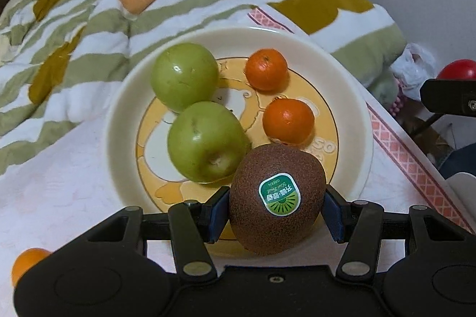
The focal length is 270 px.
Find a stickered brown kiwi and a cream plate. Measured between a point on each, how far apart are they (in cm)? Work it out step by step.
Stickered brown kiwi: at (278, 202), depth ≈ 12.4 cm
Cream plate: at (351, 92), depth ≈ 20.8 cm
Difference across the image ≈ 8.7 cm
Depth difference = 20.8 - 12.4 = 8.4 cm
Straight-line distance = sqrt(difference across the image^2 + depth difference^2) = sqrt(8.7^2 + 8.4^2) = 12.1 cm
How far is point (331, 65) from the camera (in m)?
0.221
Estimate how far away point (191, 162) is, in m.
0.160
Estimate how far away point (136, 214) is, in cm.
9.1
